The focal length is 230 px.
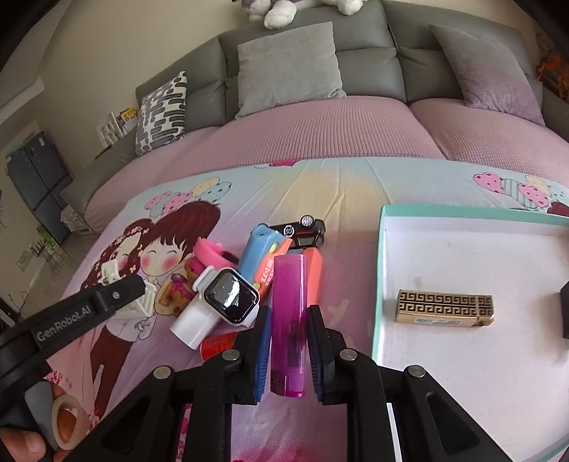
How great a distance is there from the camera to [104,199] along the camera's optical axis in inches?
32.28

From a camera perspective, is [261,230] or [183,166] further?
[183,166]

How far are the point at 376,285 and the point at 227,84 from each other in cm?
114.7

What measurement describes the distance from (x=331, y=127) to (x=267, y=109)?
1.199ft

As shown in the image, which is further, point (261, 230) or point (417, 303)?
point (261, 230)

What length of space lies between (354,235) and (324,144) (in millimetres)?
272

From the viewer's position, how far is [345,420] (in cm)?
10.7

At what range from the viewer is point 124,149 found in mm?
1151

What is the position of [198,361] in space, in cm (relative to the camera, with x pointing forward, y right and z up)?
(16.6, -7.7, -11.3)

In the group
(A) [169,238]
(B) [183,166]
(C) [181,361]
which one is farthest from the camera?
(B) [183,166]

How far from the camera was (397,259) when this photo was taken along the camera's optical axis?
0.183 meters

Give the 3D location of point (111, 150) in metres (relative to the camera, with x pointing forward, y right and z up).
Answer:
(1.118, -1.146, 0.569)

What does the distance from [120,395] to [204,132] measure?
1038 mm

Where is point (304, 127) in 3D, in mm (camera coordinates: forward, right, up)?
(505, 48, 252)

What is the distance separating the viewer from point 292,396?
0.312 feet

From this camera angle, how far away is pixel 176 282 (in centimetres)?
21.3

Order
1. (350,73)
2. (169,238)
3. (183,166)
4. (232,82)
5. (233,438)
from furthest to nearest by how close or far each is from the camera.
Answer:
(232,82) > (350,73) > (183,166) > (169,238) > (233,438)

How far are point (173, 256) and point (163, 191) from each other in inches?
10.16

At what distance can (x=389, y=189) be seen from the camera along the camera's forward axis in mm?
254

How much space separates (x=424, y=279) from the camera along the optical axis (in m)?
0.160

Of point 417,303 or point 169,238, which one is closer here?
point 417,303

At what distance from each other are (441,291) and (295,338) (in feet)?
0.419

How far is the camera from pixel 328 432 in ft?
0.341
